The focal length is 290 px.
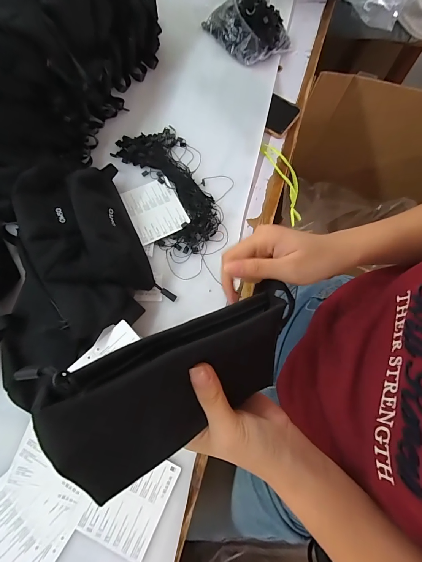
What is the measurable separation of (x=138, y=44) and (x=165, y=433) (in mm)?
582

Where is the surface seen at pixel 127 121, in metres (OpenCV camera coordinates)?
(-0.147, -0.282, 0.481)

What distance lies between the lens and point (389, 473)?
23.5 cm

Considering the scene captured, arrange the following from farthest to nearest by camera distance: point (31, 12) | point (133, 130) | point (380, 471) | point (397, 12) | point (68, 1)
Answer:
point (397, 12) > point (133, 130) > point (68, 1) > point (31, 12) > point (380, 471)

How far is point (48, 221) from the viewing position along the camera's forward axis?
13.89 inches

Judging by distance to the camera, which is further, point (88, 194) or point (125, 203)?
point (125, 203)

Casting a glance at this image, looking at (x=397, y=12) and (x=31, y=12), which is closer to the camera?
(x=31, y=12)

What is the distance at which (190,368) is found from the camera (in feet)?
0.636

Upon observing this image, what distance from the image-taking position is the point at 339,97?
0.850 meters

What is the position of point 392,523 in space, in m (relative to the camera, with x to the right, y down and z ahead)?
(0.152, 0.203, 0.261)

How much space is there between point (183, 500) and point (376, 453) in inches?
9.01

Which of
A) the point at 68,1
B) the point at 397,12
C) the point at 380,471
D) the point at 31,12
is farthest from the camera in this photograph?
the point at 397,12

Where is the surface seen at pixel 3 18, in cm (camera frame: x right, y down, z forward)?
(-22.9, -29.1, 29.1)

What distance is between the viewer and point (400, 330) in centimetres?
27.0

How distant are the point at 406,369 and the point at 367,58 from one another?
1.209 metres

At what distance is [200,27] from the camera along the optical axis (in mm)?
543

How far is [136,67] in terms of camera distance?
50.7cm

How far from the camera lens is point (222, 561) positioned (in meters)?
0.515

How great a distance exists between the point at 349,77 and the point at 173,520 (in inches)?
41.25

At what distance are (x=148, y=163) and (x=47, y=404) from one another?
413 mm

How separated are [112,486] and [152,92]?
569mm

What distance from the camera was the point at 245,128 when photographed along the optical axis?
489 mm

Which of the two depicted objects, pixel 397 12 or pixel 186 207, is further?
pixel 397 12
